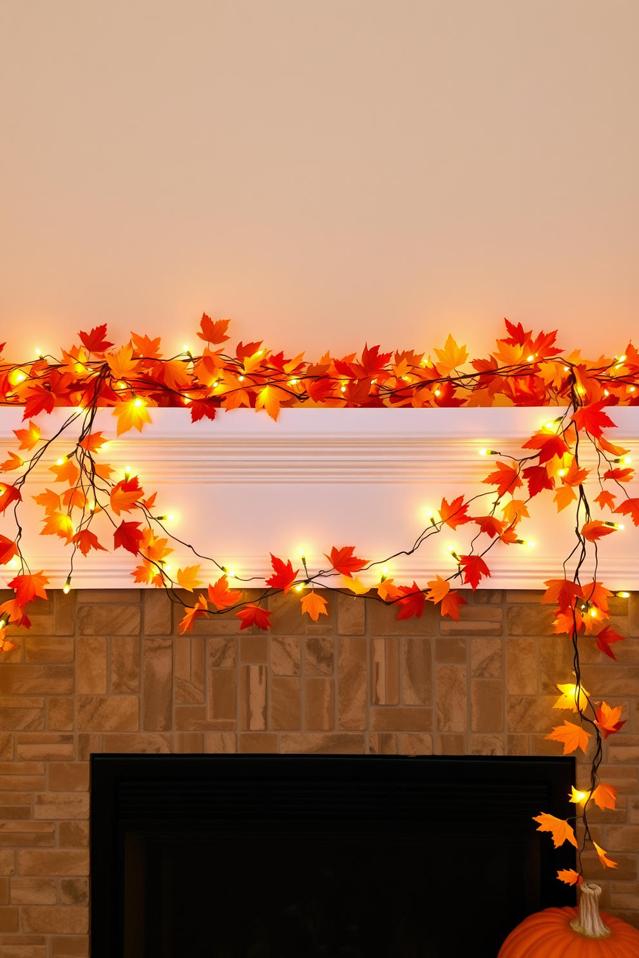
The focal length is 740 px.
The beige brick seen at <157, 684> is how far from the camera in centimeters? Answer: about 150 centimeters
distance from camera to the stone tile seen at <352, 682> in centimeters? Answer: about 149 centimeters
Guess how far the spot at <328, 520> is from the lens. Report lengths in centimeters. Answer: about 144 centimeters
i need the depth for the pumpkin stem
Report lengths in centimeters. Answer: about 134 centimeters
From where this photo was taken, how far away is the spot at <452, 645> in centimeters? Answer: about 149 centimeters
